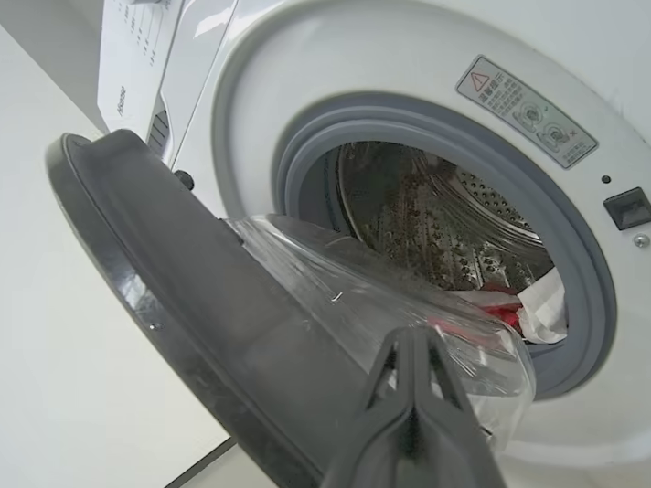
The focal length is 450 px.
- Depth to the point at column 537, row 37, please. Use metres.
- The depth is 0.182 m.
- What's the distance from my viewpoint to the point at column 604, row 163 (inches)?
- About 8.1 in.
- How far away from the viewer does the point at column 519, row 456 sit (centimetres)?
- About 42.8 cm.
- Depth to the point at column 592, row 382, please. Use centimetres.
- Estimated at 30.7 cm.
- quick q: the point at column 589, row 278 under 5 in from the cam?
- Nope
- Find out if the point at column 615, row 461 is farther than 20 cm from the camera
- Yep
